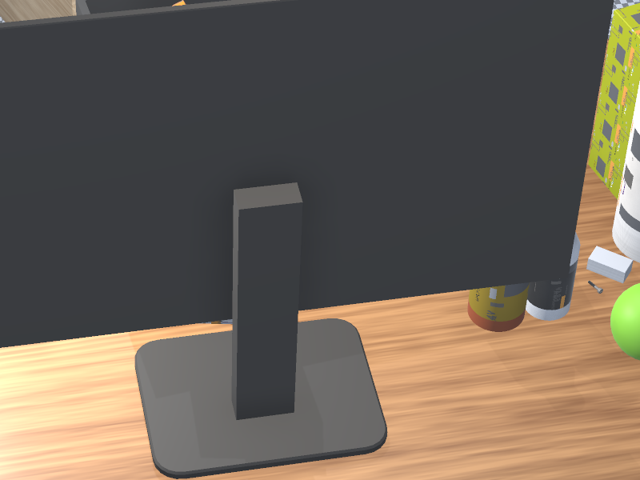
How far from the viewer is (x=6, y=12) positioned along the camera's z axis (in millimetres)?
3394

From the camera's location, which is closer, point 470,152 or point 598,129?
point 470,152

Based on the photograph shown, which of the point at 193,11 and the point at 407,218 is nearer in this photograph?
the point at 193,11

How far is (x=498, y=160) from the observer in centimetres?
183.1

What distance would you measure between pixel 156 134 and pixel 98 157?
5.1 centimetres

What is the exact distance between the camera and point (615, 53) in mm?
2124

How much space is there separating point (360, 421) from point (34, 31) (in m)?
0.536

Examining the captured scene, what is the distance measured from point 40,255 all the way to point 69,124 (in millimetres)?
148

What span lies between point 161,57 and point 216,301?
0.290 m

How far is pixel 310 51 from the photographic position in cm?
170.2

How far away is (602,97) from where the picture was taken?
2175 millimetres

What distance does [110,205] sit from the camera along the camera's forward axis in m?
1.775

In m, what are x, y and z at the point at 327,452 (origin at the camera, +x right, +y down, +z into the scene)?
(0.007, 0.195, 1.936)

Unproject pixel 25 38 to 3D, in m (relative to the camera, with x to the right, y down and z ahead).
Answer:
(-0.229, -0.157, 1.634)

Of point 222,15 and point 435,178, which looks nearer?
point 222,15

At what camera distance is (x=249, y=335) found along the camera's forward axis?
1.883 metres

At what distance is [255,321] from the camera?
6.140 ft
